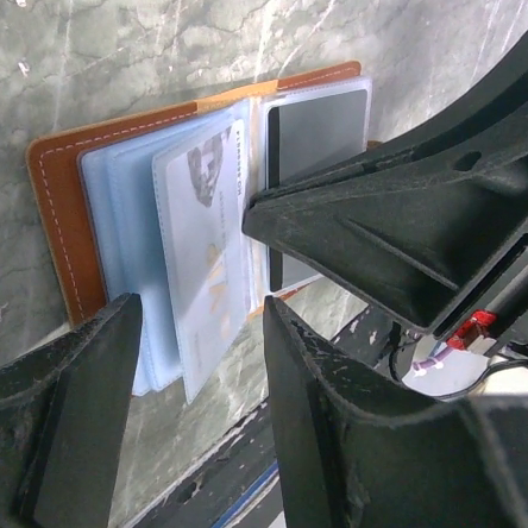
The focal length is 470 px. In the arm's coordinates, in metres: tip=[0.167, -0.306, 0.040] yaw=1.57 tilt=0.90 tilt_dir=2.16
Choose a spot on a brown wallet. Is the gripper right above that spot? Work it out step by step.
Brown wallet: pixel (52, 155)
Spot straight below the gripper: (195, 295)
Offset right in the picture ≈ -0.034 m
Offset up in the picture ≈ 0.050 m
Picture right, in the arm's axes = (cos(yaw), sin(yaw)) = (cos(1.57), sin(1.57)) = (0.001, 1.000)
Picture up, in the arm's axes = (-sin(yaw), cos(yaw)) = (-1.000, 0.001)
Move = offset right × picture right + offset up × picture up = -0.034 × (0.001, 1.000) + 0.050 × (-1.000, 0.001) = (-0.050, -0.034) m
Goal = tip + move = (0.167, -0.306) + (-0.050, -0.034) = (0.117, -0.340) m
Length of the move = √((-0.050)² + (-0.034)²) = 0.060 m
Lined up (within 0.02 m)? 0.060 ≥ 0.02, so no
